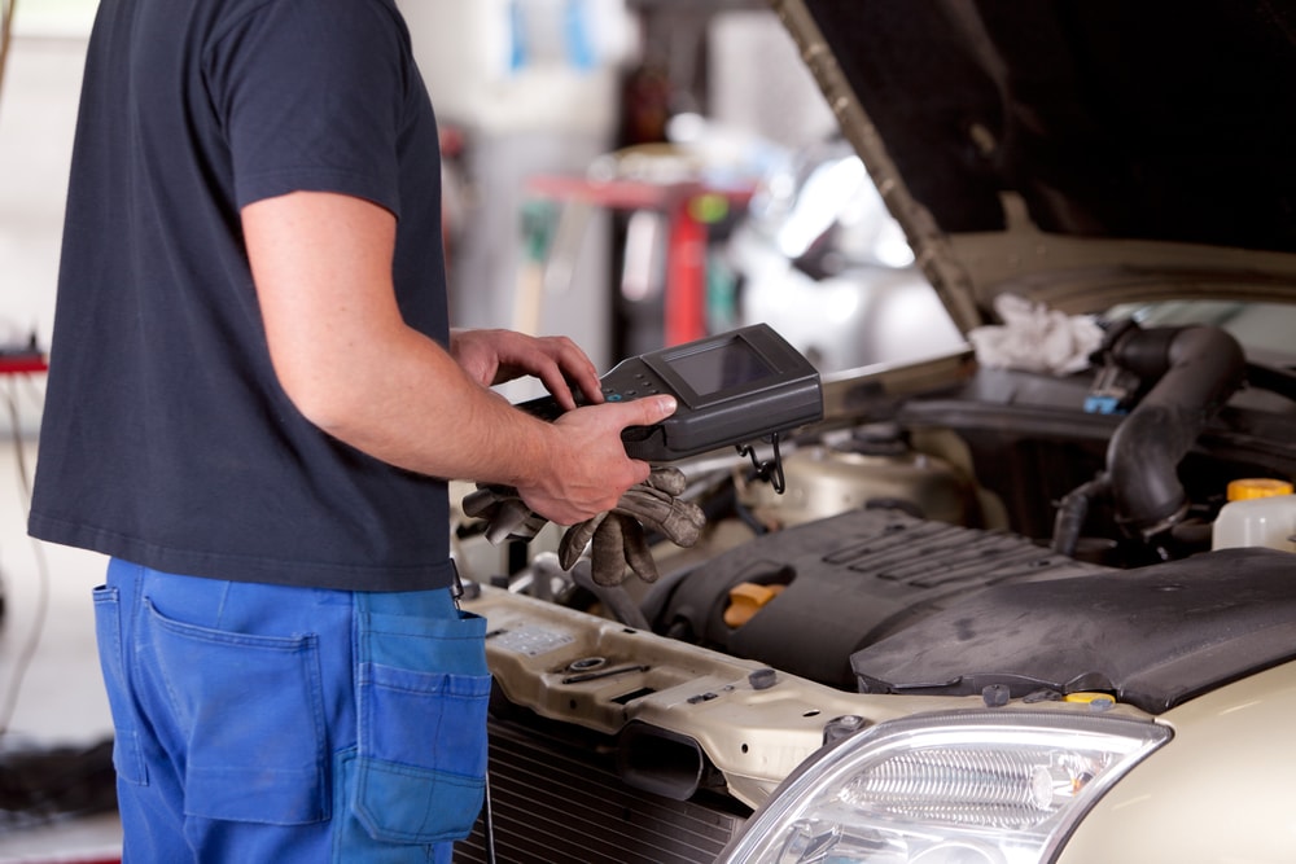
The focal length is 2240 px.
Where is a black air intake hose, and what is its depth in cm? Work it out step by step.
Position in the image: (1167, 416)
Opposite edges: (1130, 535), (1195, 328)
Span in the image = sqrt((1195 - 1130)^2 + (535 - 328)^2) = 217 px
True span: about 25.3 cm
Distance from the camera = focal length * true span / span in the image = 2240 * 25.3 / 217 = 261.2 cm
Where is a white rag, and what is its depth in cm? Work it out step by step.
Position in the image: (1036, 338)
Opposite edges: (968, 333), (1102, 342)
Span in the image = sqrt((1102 - 968)^2 + (342 - 333)^2) = 134 px
True span: about 17.7 cm
Distance from the camera = focal length * true span / span in the image = 2240 * 17.7 / 134 = 295.9 cm
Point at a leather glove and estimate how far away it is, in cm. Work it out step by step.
Position in the image: (629, 529)
Opposite edges: (564, 569), (691, 501)
Span in the image = sqrt((691 - 564)^2 + (569 - 501)^2) = 144 px
True span: about 13.9 cm
Distance from the camera = focal length * true span / span in the image = 2240 * 13.9 / 144 = 216.2 cm
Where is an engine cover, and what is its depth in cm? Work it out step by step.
Position in the image: (846, 587)
Opposite edges: (656, 622), (1103, 568)
Span in the image = sqrt((1103 - 656)^2 + (622 - 568)^2) = 450 px
True span: about 48.8 cm
Distance from the camera = focal length * true span / span in the image = 2240 * 48.8 / 450 = 242.9 cm
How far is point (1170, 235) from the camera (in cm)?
290.9
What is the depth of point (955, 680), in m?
2.005
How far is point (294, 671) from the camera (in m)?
1.921
